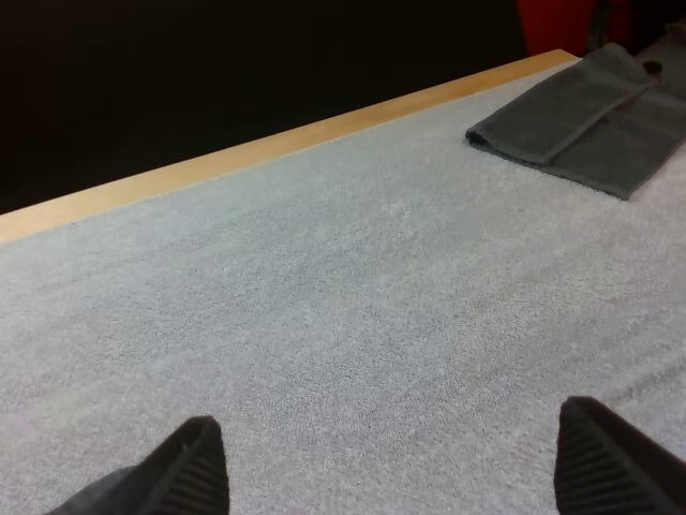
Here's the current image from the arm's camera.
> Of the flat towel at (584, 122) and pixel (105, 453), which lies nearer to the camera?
Pixel (105, 453).
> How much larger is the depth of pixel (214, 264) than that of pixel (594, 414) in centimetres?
46.1 centimeters.
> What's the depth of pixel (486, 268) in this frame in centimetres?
52.7 centimeters.
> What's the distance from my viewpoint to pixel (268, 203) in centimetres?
61.3 centimeters.
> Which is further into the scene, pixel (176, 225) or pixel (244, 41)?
Pixel (244, 41).
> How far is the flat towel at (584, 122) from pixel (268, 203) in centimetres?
32.2 centimeters.
